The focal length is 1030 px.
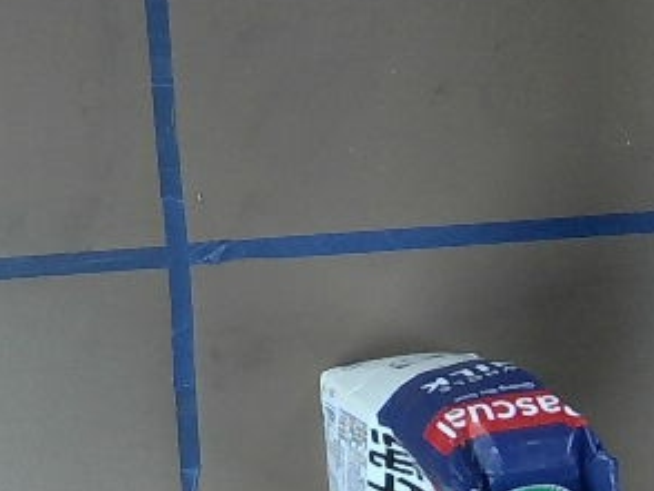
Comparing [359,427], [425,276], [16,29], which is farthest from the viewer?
[425,276]

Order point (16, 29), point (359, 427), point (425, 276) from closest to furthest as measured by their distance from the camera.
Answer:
point (359, 427) < point (16, 29) < point (425, 276)

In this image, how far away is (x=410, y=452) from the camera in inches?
13.54

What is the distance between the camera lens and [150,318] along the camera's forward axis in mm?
472

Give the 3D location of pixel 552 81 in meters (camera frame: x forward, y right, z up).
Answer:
(0.490, 0.101, 0.074)

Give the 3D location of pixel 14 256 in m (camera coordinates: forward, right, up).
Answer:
(0.462, -0.143, -0.005)

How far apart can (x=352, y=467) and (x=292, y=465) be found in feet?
0.250

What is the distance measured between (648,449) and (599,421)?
2.9cm

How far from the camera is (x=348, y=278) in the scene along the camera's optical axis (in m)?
0.483

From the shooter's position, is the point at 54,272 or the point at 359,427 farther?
the point at 54,272

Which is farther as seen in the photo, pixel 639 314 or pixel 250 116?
pixel 639 314

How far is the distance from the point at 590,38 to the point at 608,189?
6.9cm

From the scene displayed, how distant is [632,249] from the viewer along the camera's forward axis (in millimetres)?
500

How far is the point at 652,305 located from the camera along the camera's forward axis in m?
0.503

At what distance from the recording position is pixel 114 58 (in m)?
0.463

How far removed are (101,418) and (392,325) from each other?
0.473 feet

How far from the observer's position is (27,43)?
0.457 meters

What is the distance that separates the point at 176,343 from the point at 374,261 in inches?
3.93

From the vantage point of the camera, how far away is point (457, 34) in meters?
0.483

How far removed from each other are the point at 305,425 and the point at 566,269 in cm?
14.2

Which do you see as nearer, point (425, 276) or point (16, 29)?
point (16, 29)

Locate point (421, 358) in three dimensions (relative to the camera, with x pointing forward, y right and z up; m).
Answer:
(0.419, 0.038, -0.046)

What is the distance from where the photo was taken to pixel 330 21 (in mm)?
475
